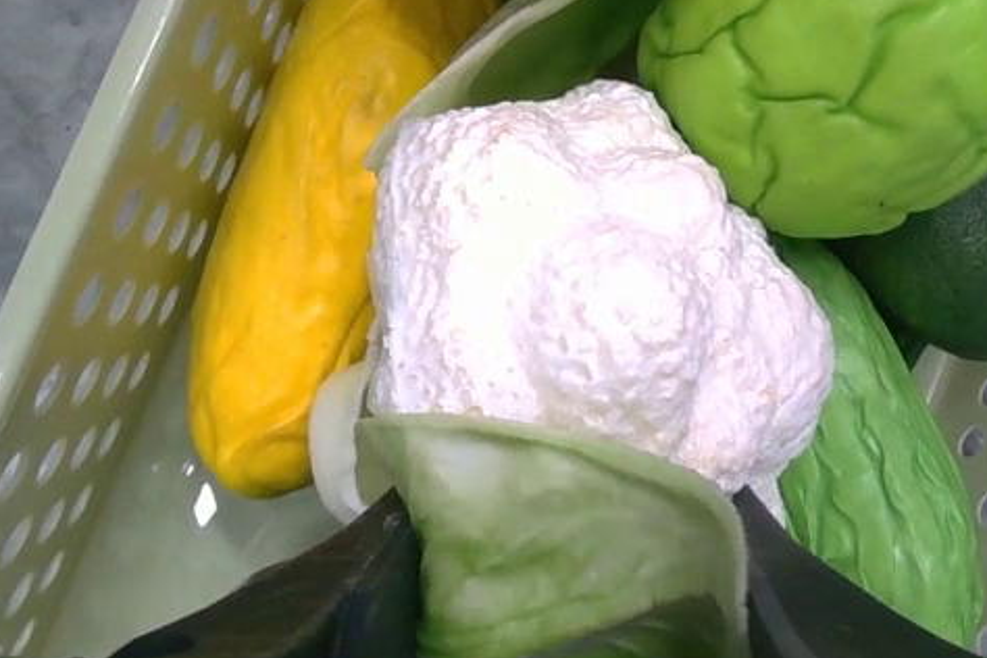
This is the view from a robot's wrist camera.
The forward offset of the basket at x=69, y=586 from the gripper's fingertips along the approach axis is 1.0 cm.
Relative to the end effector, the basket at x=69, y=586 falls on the left.
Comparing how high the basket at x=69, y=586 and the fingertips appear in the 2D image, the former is lower.
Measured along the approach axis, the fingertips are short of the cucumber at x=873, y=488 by 1.5 cm.
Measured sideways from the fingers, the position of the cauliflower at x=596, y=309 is 0.3 cm right.
